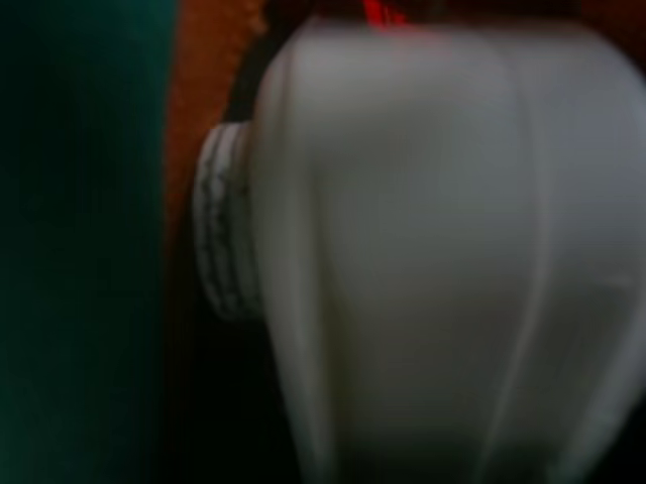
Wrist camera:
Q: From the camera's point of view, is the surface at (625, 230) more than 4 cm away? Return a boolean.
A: true
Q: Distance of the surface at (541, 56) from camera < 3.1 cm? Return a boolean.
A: false
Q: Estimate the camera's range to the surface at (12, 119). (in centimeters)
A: 4.2
